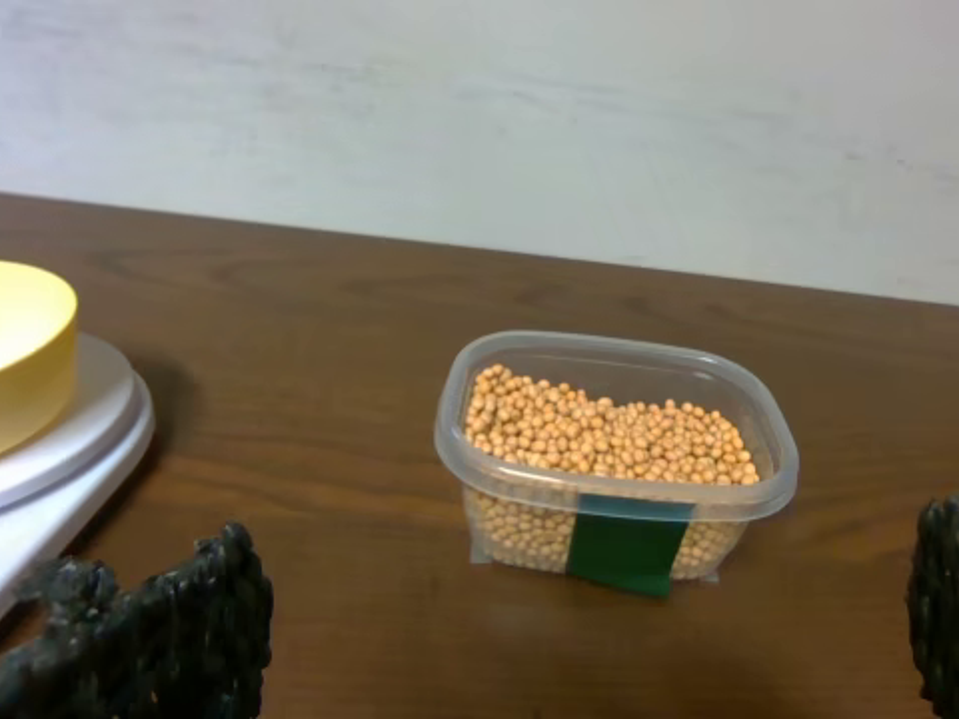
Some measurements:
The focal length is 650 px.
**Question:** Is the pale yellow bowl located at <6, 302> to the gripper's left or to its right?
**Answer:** left

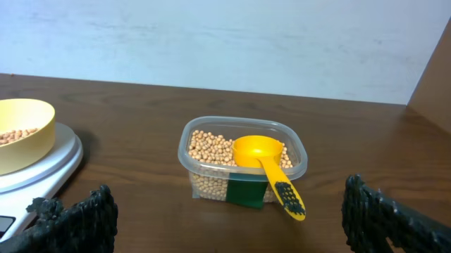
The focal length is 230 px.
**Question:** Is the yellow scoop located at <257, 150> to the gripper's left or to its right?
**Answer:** right

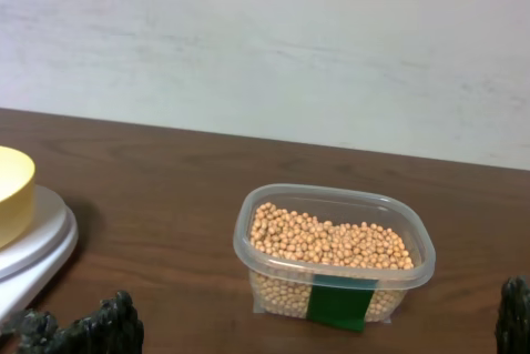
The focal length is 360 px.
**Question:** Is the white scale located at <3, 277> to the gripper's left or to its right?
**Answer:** left

